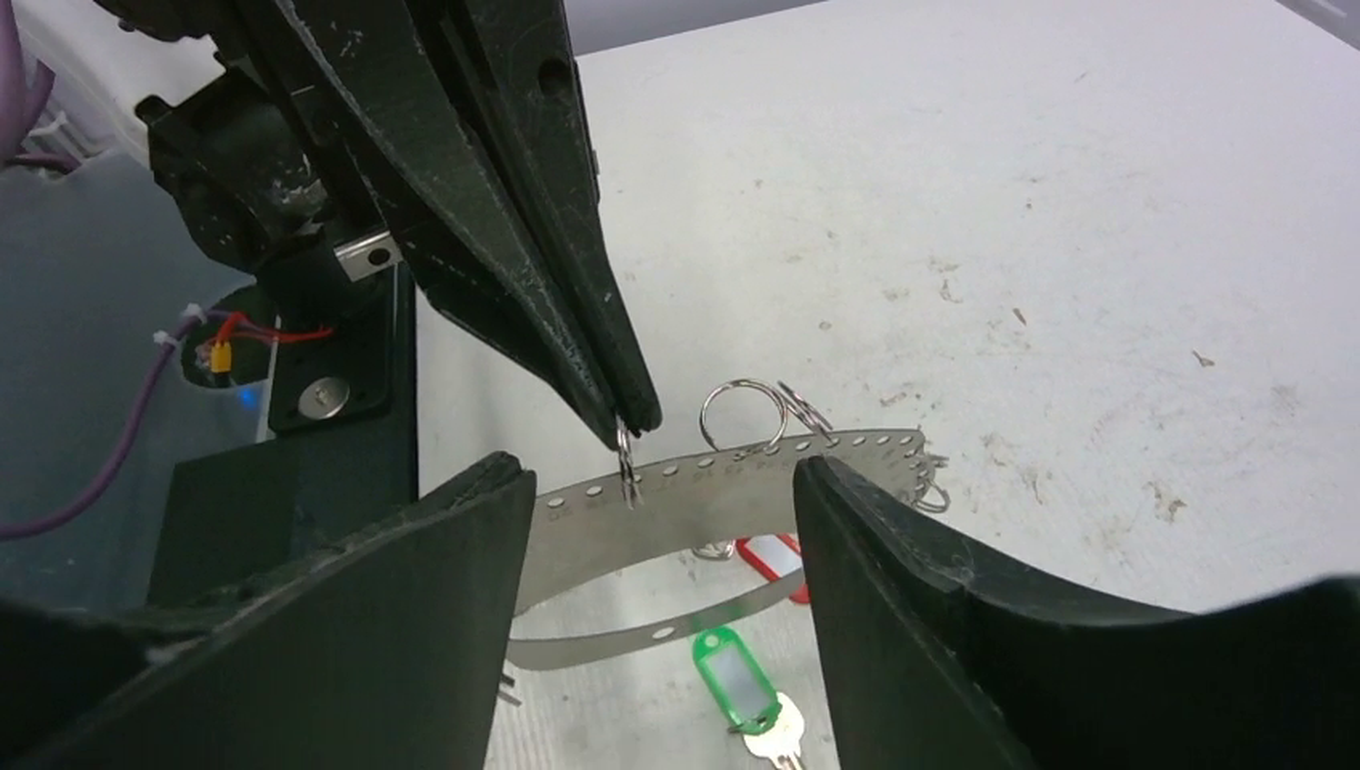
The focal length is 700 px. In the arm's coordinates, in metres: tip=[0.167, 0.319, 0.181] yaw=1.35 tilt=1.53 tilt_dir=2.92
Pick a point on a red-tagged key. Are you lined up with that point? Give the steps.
Red-tagged key: at (772, 552)
Spot straight below the gripper: (715, 687)
Error right in the picture ≈ 0.029 m
Error up in the picture ≈ 0.060 m
Picture right, in the arm's axes = (cos(yaw), sin(yaw)) = (cos(1.35), sin(1.35)) = (0.219, 0.976)
Picture up, in the arm's axes = (-sin(yaw), cos(yaw)) = (-0.976, 0.219)
Move = error right · picture right + error up · picture up = 0.029 · (0.219, 0.976) + 0.060 · (-0.976, 0.219) = (-0.052, 0.041) m
New position = tip + move = (0.167, 0.319) + (-0.052, 0.041) = (0.115, 0.360) m
Distance to move = √((-0.052)² + 0.041²) = 0.066 m
Lined up (within 0.02 m)? 0.066 ≥ 0.02, so no
